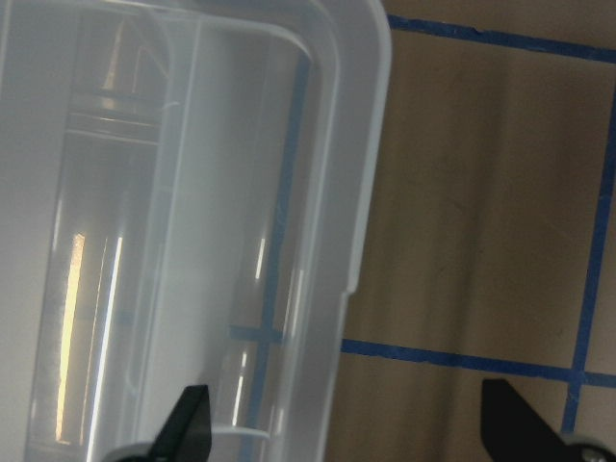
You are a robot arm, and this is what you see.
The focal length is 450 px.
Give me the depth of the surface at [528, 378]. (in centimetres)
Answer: 33.7 cm
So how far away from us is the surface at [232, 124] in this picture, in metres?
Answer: 0.324 m
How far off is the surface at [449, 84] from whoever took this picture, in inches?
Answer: 12.9 in
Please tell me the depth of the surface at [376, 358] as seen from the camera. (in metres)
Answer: 0.334 m
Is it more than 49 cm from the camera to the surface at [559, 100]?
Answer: no
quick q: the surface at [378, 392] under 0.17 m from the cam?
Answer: no
